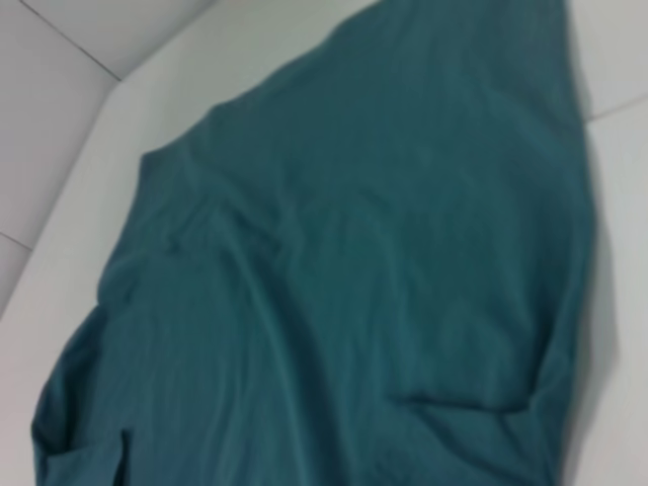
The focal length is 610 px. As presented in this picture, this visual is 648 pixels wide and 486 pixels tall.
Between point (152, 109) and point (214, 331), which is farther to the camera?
point (152, 109)

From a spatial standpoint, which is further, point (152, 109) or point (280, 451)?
point (152, 109)

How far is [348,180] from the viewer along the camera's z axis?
0.445m

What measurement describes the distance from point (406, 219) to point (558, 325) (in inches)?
5.17

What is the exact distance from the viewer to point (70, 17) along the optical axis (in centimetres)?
105.3

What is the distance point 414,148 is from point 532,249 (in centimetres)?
13.7

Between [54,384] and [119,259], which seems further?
[119,259]

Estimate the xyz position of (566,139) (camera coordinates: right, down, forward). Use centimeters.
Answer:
(12.6, -5.7, 32.9)

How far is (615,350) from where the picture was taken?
253 millimetres

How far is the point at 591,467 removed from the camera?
0.235m

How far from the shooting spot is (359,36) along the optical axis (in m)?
0.558

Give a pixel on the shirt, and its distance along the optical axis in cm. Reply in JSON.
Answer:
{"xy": [334, 263], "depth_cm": 40.3}

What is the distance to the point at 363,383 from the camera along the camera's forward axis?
1.076 feet

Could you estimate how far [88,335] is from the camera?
0.582m

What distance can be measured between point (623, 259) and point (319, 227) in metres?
0.215

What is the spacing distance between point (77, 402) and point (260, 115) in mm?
314

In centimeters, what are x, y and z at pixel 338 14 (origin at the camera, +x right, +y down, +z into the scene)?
(0.9, -23.5, 62.6)

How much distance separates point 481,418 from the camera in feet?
0.885
